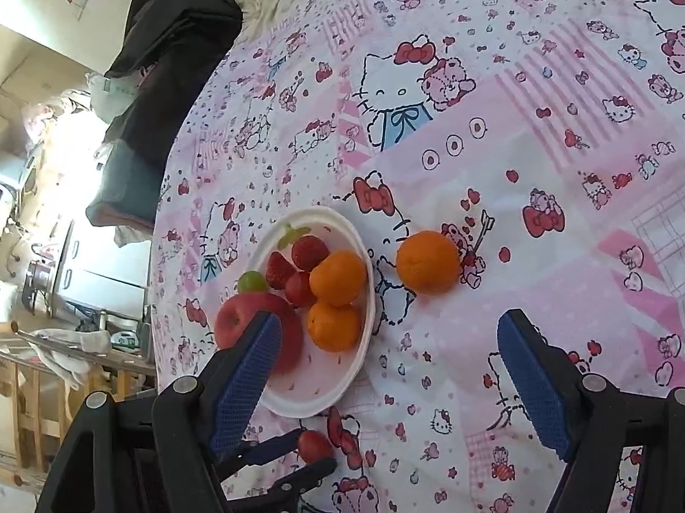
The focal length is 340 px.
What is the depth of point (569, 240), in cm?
18.3
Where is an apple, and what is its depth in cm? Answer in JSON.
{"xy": [234, 315], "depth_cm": 28.1}
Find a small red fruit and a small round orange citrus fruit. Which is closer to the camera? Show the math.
Small red fruit: at (308, 250), depth ≈ 30.4 cm
Small round orange citrus fruit: at (333, 327), depth ≈ 25.1 cm
Comparison: 25.1 < 30.4
Closer to the camera: small round orange citrus fruit
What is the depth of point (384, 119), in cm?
30.3
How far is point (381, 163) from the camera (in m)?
0.288
